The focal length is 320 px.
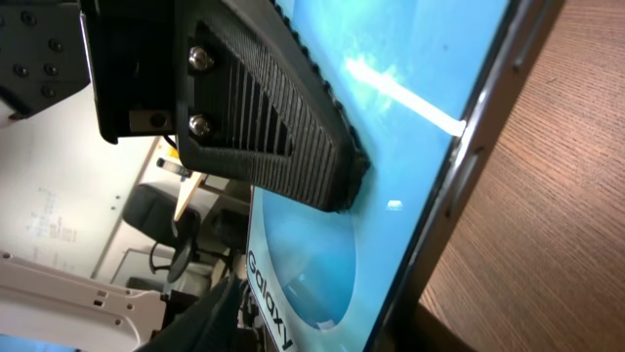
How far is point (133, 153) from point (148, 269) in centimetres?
129.7

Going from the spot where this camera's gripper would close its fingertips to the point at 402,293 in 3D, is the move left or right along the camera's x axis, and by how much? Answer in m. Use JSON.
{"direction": "right", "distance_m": 0.016}

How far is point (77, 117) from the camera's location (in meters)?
2.217

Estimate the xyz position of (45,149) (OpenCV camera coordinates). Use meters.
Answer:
(-1.936, -0.191, 2.298)

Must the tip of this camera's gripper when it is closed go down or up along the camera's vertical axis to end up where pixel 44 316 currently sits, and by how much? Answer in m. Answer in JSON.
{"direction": "down", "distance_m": 0.091}

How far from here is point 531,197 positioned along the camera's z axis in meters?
0.231

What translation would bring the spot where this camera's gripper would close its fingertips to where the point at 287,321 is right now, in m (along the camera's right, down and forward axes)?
(-0.006, 0.009, 0.001)

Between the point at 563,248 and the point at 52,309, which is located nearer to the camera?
the point at 563,248

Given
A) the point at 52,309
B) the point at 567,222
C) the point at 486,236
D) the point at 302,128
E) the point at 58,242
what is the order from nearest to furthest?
the point at 302,128
the point at 567,222
the point at 486,236
the point at 52,309
the point at 58,242

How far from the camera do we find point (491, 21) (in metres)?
0.035

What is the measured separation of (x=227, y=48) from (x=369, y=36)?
0.046 metres

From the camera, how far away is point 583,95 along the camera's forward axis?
229 millimetres

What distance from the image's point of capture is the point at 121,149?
7.801 feet

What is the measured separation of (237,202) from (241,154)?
2.545 m

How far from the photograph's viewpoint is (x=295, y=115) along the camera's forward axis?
0.063 meters

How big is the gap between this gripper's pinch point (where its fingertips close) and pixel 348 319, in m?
0.030

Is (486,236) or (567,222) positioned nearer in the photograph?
(567,222)

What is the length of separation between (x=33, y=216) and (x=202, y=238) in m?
1.387

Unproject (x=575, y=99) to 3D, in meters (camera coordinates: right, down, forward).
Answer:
(0.197, -0.056, 0.232)

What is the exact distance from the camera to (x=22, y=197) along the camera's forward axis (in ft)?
8.125

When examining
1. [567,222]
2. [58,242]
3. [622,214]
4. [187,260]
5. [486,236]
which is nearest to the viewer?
[622,214]

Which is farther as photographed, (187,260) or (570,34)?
(187,260)

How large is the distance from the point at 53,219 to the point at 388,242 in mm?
3386

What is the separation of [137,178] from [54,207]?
0.747 metres

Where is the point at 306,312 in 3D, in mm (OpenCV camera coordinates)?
(-1, 36, 83)

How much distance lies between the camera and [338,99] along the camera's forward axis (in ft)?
0.201

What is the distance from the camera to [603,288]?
7.10 inches
